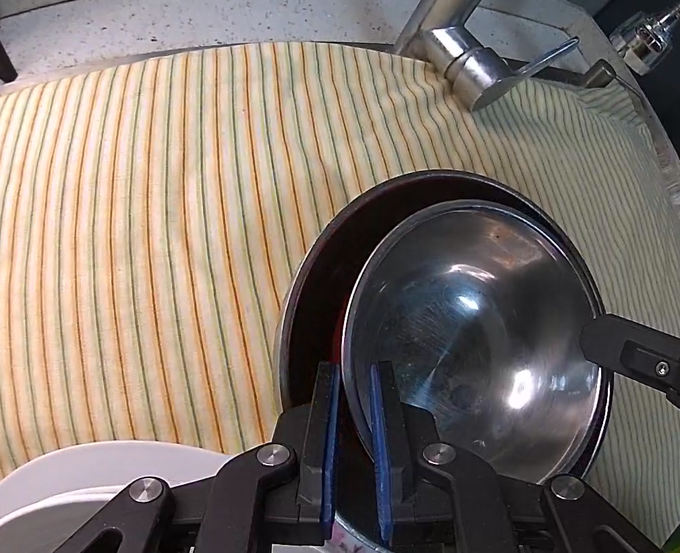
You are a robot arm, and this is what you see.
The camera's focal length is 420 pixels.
- Guess how far the surface at x=577, y=428 is from the lens. Measure in millimeters.
- 145 mm.
- Which is the more distant of the surface at x=423, y=383 and the surface at x=345, y=268?
- The surface at x=423, y=383.
- Which is farther from the spot the photo was taken from, the surface at x=101, y=531 or the surface at x=516, y=312?
- The surface at x=516, y=312.
- For this image, is the surface at x=346, y=129 less than 100 mm away from the camera? Write 1 for yes and 0 for no.
- 0
- Work out how far the surface at x=345, y=268 is from the surface at x=101, y=531. Measure in millimeters.
- 99 mm.
- Depth estimate for the surface at x=175, y=339, please. Measure in millimeters.
- 169 mm.
